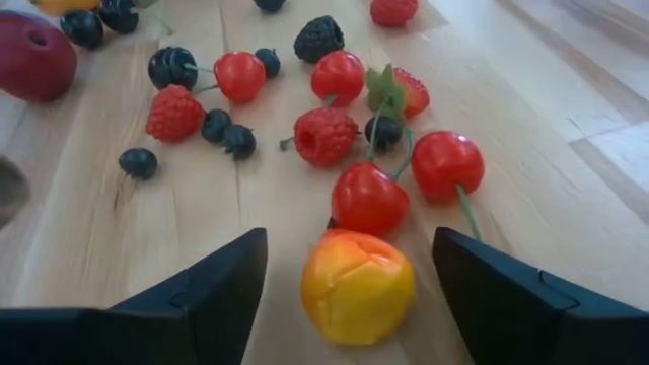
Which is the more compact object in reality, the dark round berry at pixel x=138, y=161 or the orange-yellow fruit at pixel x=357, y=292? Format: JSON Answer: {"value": "dark round berry"}
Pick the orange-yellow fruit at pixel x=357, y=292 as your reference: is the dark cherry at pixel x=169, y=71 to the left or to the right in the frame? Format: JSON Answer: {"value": "left"}
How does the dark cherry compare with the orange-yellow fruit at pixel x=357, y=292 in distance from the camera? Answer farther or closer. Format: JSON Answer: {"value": "farther"}
